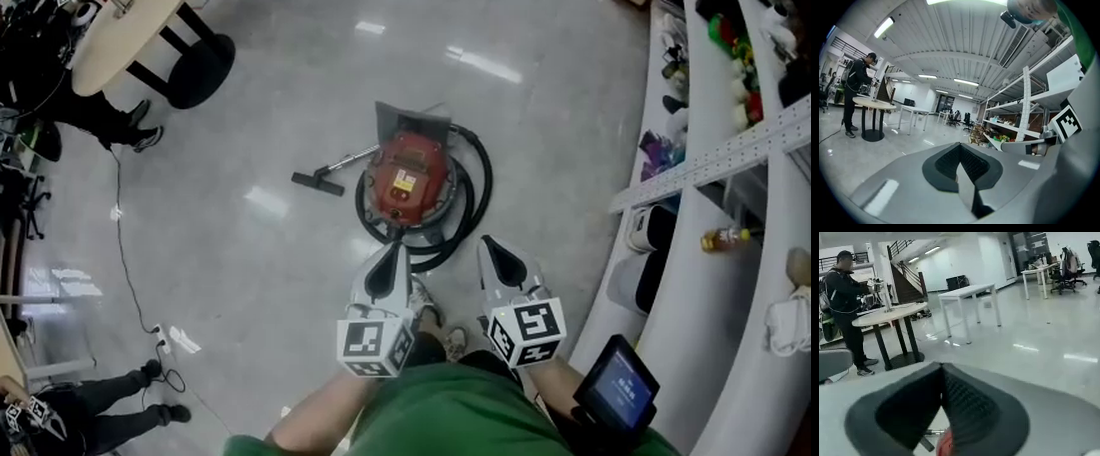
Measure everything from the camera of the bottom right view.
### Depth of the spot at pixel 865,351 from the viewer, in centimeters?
approximately 260.0 cm

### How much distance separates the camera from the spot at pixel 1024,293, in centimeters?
approximately 444.3 cm

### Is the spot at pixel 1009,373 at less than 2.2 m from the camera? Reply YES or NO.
YES

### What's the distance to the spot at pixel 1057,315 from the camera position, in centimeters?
approximately 241.9 cm

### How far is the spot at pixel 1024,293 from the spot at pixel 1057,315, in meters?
approximately 2.328 m

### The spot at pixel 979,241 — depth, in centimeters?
approximately 412.2 cm

